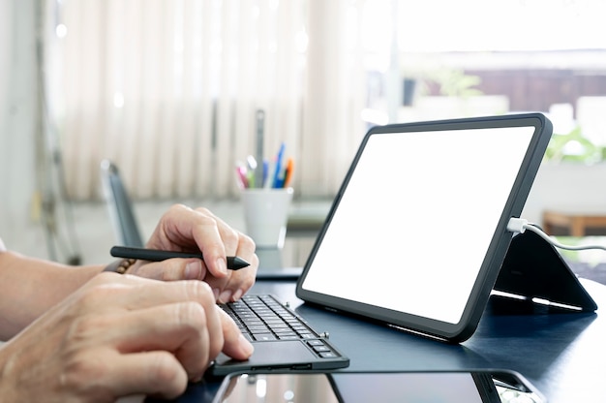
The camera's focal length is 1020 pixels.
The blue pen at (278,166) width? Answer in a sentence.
For the blue pen at (278,166), the width is 0.8 cm.
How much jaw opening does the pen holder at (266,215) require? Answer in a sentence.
To grasp the pen holder at (266,215), the gripper must open about 9.1 cm.
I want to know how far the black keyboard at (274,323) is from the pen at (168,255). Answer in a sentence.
The 3D distance between the black keyboard at (274,323) and the pen at (168,255) comes to 21.6 cm.
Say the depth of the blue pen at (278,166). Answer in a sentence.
Along the camera's viewing axis, the blue pen at (278,166) is 166.8 cm out.
